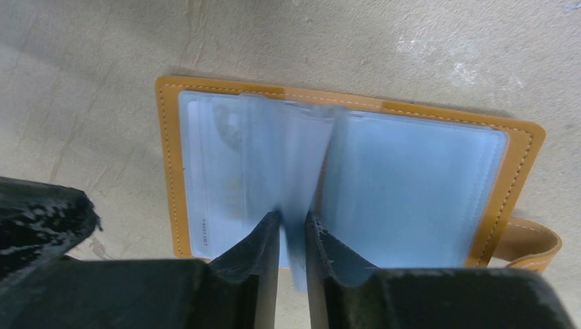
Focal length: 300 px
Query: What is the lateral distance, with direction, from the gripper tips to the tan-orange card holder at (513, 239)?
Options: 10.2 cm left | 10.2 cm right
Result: 10.2 cm right
